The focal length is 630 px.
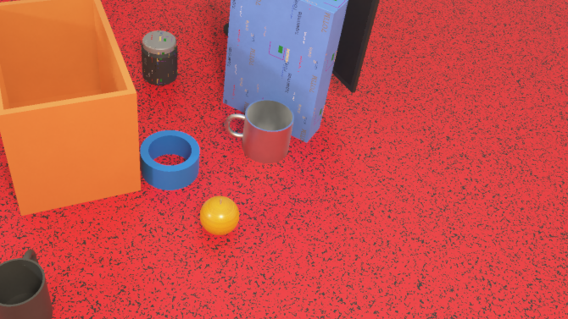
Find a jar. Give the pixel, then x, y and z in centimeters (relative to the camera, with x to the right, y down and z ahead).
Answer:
(159, 57), at (-24.8, -20.4, 123.8)

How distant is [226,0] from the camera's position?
5.132 ft

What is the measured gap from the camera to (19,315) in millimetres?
824

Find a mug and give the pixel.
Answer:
(260, 140)

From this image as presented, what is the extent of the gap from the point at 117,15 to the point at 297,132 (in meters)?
0.56

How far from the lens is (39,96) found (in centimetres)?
121.1

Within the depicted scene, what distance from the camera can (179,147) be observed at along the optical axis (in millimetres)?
1144

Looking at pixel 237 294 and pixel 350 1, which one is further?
pixel 350 1

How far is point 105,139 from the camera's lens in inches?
38.30

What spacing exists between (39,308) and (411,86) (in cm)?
90.7

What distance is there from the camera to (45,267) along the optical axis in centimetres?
95.3

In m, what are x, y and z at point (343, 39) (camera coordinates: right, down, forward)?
(0.115, -0.231, 1.205)

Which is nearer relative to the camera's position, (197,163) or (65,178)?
(65,178)

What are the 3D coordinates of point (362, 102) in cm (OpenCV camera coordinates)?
(16.7, -12.1, 133.9)

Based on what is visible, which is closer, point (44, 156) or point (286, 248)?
point (44, 156)

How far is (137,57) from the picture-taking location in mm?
1355

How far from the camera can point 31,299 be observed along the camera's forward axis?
81.9cm

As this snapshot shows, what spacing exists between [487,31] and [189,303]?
108.0cm

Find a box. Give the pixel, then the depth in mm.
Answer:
(281, 44), 1114 mm

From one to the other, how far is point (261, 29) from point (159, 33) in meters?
0.26
